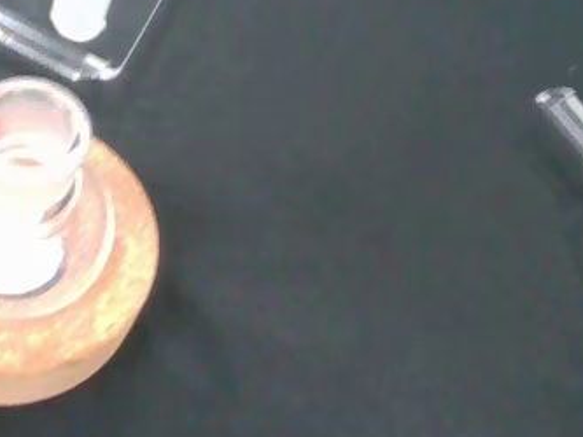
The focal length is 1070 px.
Prompt: Need the closer of point 550,191 and point 407,413 to the camera.
Response: Point 407,413.

Prompt: What is the depth value of point 48,112?
Response: 10.0 inches.

Prompt: camera to point 489,23 distance pls
Response: 17.4 inches.

Prompt: What is the distance between the camera and point 414,201?
Response: 15.2 inches.

